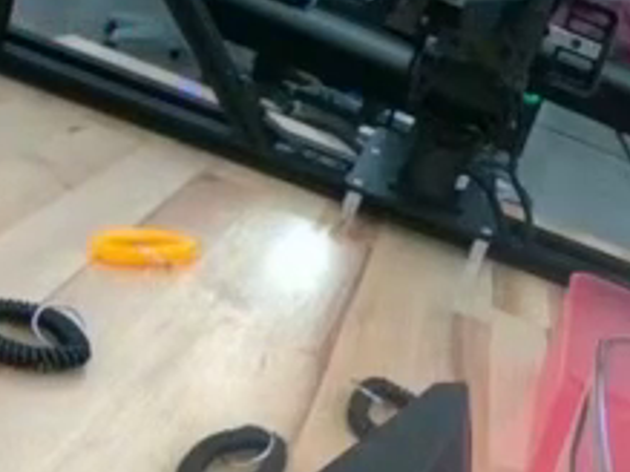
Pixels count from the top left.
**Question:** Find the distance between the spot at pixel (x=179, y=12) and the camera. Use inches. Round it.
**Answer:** 29 inches

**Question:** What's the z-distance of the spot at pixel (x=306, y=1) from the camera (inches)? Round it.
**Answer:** 44 inches

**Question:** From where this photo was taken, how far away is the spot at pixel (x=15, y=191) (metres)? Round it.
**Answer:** 0.60 metres

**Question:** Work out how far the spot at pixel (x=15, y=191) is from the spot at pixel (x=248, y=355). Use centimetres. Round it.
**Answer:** 19 centimetres

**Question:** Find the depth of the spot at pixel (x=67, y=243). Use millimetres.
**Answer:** 556 millimetres

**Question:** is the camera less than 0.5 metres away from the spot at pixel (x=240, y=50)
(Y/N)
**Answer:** N

